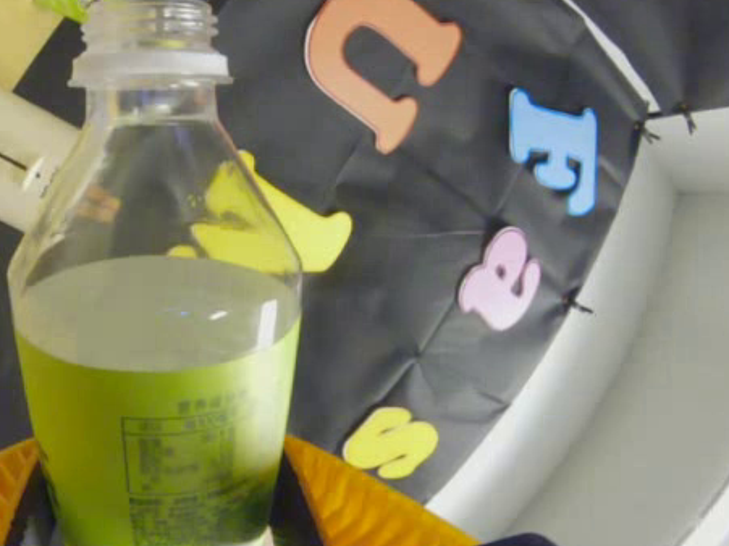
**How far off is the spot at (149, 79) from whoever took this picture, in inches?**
3.4in.

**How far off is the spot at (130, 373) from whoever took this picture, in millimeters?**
84mm.

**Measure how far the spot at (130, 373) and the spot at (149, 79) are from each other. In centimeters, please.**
6.5cm.

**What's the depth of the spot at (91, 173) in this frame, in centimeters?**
8.8cm.

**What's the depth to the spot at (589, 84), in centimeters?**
119.8cm.

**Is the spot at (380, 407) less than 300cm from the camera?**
Yep.

